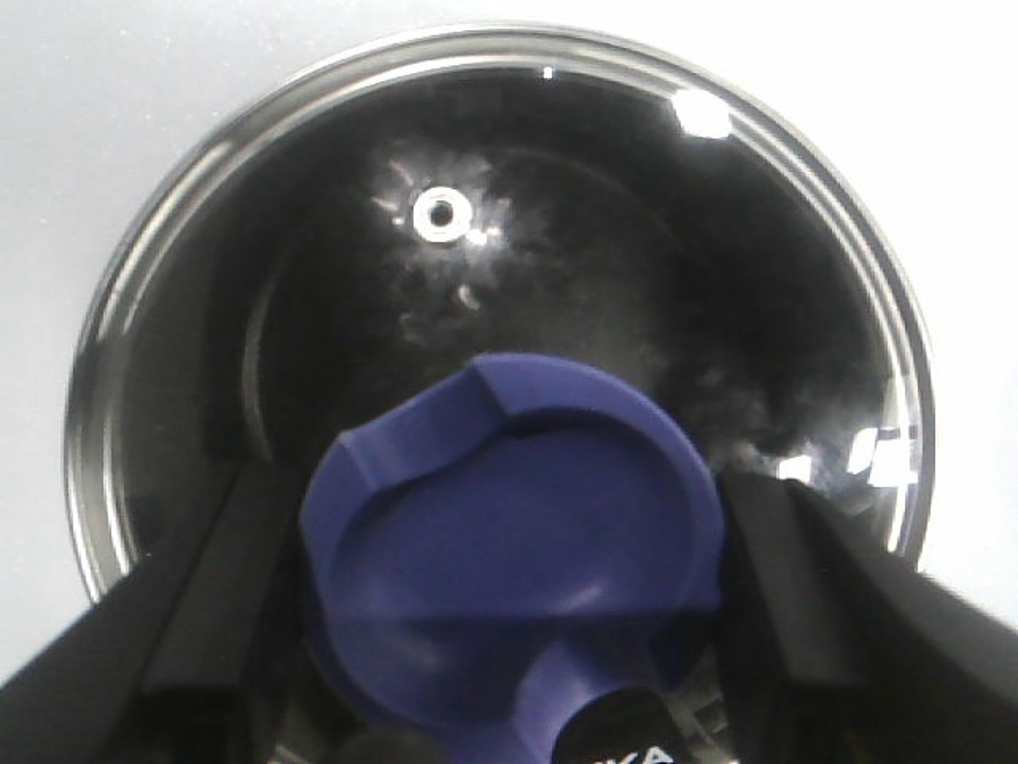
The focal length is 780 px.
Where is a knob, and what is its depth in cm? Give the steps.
Location: (517, 534)
Opposite edges: (328, 673), (691, 444)
Apparent span = √((691 - 328)² + (673 - 444)²) = 429 px
Actual span ≈ 5.4 cm
Distance = focal length × actual span / apparent span = 780 × 5.4 / 429 = 9.8 cm
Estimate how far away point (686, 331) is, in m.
0.251
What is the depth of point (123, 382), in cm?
15.9
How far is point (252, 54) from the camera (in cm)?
23.5
